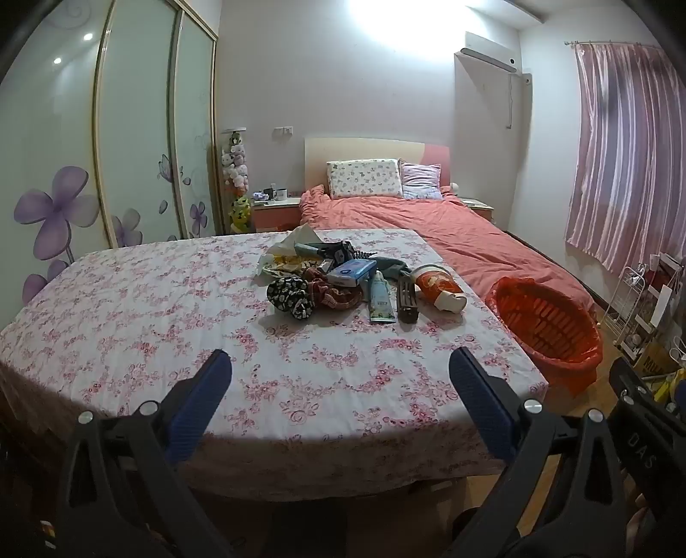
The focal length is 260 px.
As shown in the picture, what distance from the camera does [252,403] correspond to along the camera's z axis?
0.802 ft

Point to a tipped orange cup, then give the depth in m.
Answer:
(439,286), 0.388 m

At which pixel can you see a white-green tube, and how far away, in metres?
(380, 301), 0.396 metres

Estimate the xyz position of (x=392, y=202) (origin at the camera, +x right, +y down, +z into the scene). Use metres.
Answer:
(0.418, -0.656, 2.127)

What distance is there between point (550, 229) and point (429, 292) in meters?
2.915

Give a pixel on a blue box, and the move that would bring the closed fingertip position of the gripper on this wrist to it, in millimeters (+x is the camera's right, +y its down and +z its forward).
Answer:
(352,271), offset (16, -48, 268)

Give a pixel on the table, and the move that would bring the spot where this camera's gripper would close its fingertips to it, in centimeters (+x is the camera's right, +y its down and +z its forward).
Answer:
[150, 309], offset (-33.8, 1.7, 24.1)

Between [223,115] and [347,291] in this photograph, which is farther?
[223,115]

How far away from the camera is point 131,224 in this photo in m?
1.024

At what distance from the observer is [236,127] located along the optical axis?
6.751 ft

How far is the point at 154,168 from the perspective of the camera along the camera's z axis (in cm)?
118.6

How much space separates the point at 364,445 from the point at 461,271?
102.8 centimetres

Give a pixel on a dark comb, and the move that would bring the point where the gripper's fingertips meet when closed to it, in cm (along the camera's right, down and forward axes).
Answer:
(407,301), offset (10.3, -0.2, 27.6)

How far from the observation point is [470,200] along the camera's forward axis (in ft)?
8.511

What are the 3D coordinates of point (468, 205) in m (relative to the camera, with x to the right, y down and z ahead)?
(1.264, -0.748, 2.358)

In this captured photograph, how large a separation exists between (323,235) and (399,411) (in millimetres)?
516

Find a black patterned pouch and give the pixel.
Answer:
(291,296)

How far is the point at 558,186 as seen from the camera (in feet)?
6.565

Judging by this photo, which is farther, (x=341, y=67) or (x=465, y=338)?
(x=341, y=67)

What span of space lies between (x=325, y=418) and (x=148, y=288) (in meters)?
0.442

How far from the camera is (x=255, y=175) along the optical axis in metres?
2.313

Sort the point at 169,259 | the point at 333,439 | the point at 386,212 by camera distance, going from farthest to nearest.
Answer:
the point at 386,212, the point at 169,259, the point at 333,439

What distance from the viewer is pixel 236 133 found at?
196.3 centimetres
